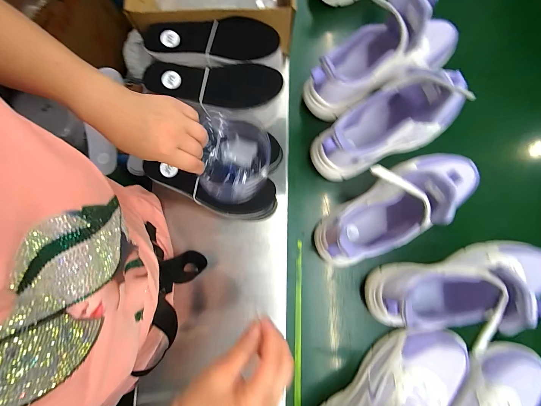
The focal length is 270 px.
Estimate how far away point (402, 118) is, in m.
0.382
